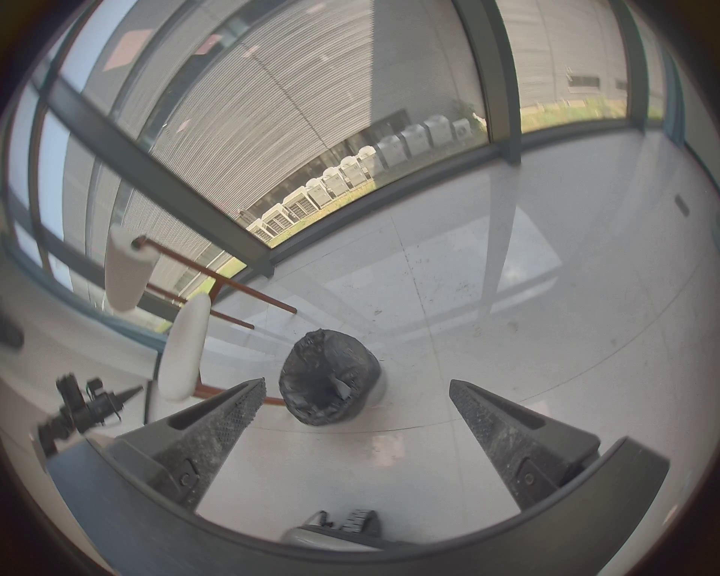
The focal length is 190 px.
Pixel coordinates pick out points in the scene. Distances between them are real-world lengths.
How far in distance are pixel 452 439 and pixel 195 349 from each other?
28.92 inches

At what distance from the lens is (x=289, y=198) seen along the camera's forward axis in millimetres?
915

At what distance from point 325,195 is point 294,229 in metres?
0.289

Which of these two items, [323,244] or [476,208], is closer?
[476,208]

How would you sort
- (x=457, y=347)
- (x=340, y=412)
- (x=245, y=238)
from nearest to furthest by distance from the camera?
(x=340, y=412) → (x=457, y=347) → (x=245, y=238)

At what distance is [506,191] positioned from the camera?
2.032ft

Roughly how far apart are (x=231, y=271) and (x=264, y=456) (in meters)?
1.228

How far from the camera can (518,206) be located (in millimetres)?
573

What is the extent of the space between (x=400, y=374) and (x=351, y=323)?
10.22 inches

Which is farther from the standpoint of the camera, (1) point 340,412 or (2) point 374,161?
(2) point 374,161

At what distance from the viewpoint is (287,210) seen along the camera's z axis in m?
0.968

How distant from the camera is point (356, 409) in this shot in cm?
37.8

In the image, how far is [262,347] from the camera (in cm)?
89.8

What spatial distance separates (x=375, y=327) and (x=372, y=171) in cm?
72.8

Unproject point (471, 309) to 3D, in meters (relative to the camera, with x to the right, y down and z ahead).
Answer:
(0.342, 0.065, 0.538)

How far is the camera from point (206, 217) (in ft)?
2.501

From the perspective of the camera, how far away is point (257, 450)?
654 millimetres

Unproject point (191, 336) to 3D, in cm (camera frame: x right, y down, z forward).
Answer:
(-47.2, 13.4, 42.7)

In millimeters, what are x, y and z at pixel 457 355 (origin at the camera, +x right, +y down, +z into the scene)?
(283, 194, 508)

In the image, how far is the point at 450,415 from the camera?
444 millimetres

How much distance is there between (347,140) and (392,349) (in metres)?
0.858

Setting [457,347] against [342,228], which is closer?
[457,347]

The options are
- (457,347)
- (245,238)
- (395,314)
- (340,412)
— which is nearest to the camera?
(340,412)
